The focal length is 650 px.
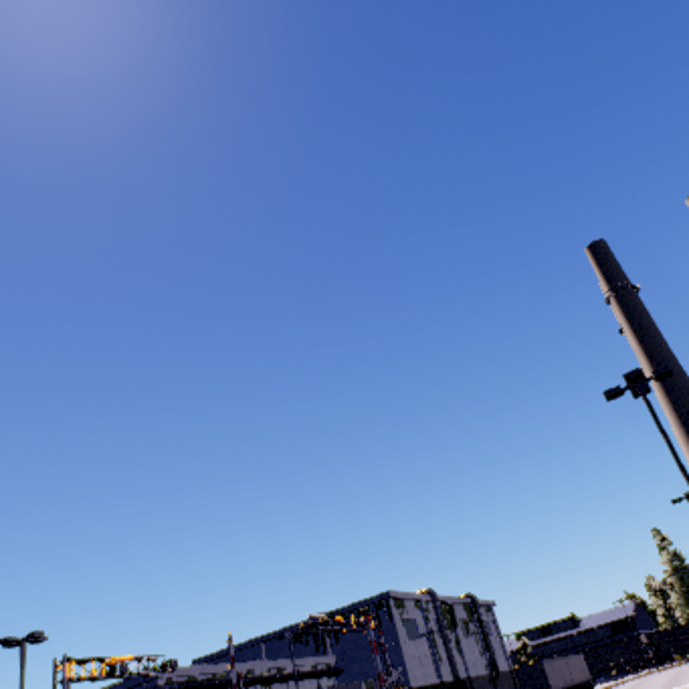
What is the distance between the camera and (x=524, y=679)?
58.8 meters

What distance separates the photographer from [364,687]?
71801mm

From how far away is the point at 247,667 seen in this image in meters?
68.5

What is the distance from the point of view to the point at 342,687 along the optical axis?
6858 cm

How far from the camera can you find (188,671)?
6143 cm
